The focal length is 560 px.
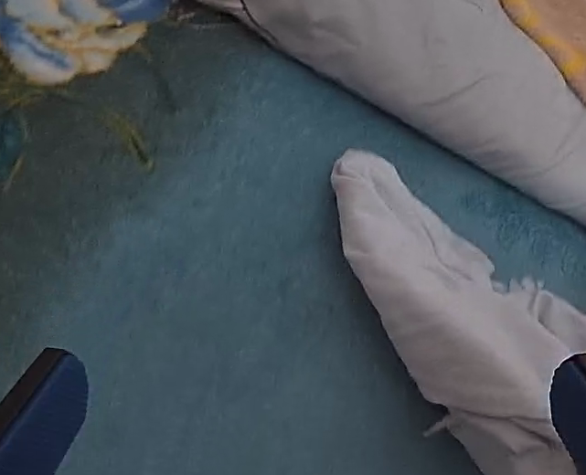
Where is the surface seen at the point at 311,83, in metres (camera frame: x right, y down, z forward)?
(0.013, -0.112, 0.399)

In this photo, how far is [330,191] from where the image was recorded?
0.360 m

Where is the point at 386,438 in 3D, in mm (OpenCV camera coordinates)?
(50, 112, 294)

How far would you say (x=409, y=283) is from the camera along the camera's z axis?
304mm

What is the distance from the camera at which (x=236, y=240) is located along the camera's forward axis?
1.070 feet

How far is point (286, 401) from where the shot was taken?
290 millimetres

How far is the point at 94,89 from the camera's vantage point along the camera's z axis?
345mm

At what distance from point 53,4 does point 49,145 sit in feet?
0.439

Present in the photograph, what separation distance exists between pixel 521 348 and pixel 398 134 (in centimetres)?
18.9

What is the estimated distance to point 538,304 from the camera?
353mm

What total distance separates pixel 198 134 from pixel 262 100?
5.6cm

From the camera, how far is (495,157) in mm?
387

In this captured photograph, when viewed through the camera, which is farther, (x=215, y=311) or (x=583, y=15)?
(x=583, y=15)

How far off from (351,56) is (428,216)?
0.122 metres

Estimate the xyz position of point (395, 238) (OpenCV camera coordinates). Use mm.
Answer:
(60, 1, 327)

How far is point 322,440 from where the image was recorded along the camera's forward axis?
28.5 centimetres

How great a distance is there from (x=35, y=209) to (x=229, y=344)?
0.133 metres

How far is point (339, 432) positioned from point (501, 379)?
0.294ft

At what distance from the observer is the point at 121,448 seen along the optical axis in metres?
0.256

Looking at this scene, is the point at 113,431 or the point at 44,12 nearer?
the point at 113,431
